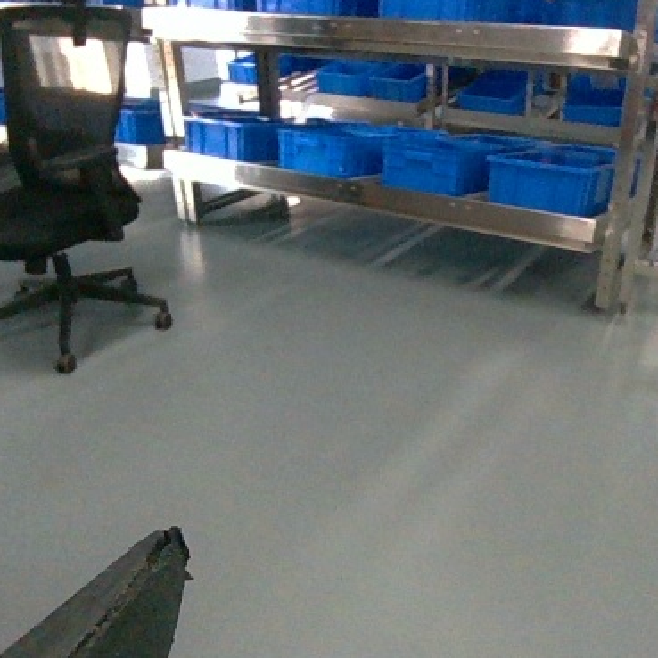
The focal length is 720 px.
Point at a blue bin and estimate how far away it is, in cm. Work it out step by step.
Position in the image: (564, 180)
Opposite edges: (489, 180), (612, 180)
Span in pixels = 612 − 489 = 123 px
True span ≈ 40.0 cm
Depth = focal length × true span / span in pixels = 720 × 40.0 / 123 = 234.1 cm
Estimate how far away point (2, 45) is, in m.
2.205
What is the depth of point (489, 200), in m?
2.394
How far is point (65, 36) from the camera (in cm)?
216.4
